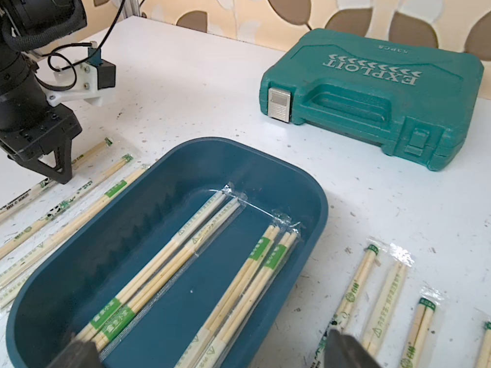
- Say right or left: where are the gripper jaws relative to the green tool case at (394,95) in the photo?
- left
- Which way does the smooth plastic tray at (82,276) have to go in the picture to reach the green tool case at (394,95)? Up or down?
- up
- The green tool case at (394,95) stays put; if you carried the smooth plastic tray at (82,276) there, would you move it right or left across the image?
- right
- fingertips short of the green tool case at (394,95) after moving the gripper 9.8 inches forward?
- yes
